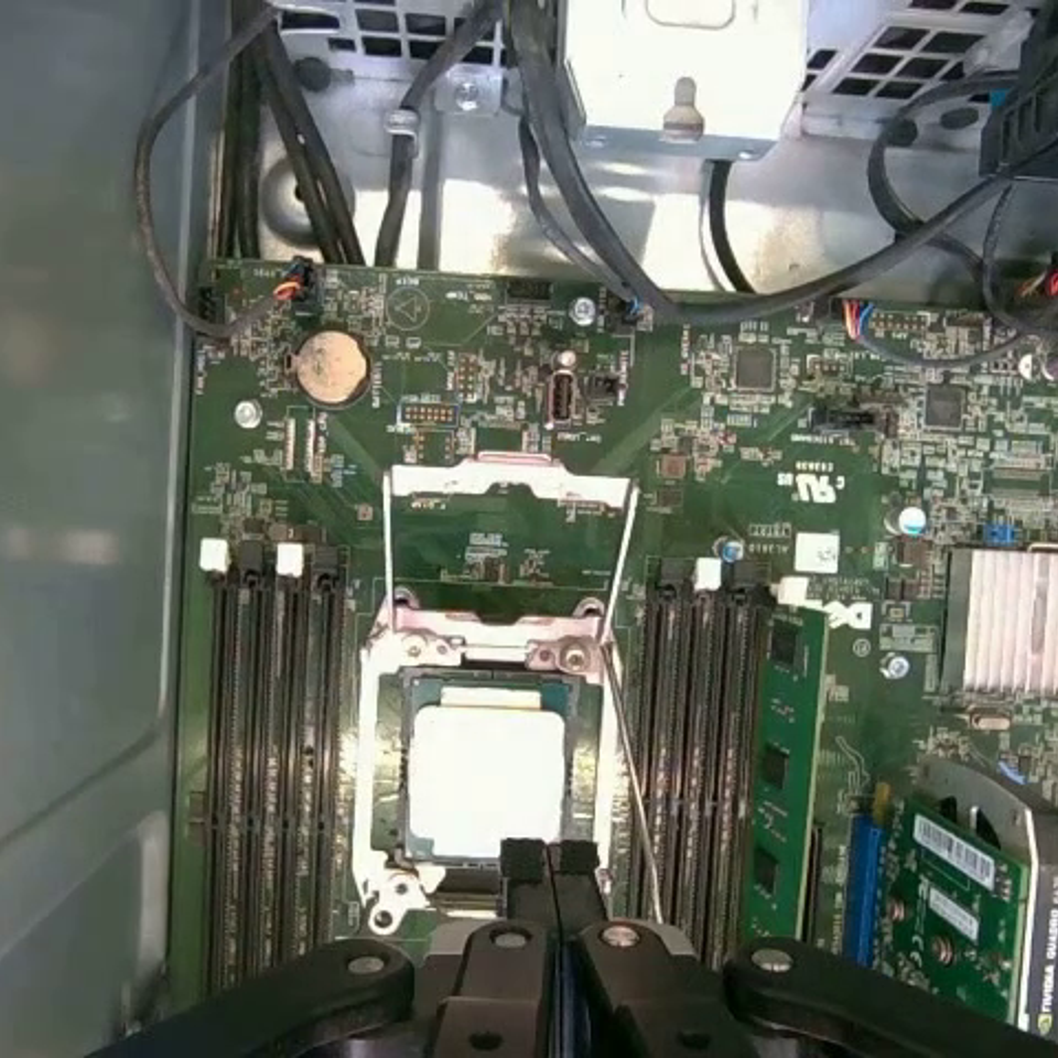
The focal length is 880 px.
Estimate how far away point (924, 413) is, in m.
0.26
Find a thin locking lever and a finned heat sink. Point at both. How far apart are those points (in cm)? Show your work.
Thin locking lever: pixel (640, 799), depth ≈ 25.7 cm
Finned heat sink: pixel (1026, 620), depth ≈ 25.4 cm
Difference across the image ≈ 12.4 cm
Depth difference = 25.7 - 25.4 = 0.3 cm
Straight-line distance = √(difference across the image² + depth difference²) = √(12.4² + 0.3²) = 12.4 cm
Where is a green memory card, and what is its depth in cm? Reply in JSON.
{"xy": [783, 772], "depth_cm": 23.8}
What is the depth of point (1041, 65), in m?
0.20
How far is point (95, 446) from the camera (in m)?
0.19
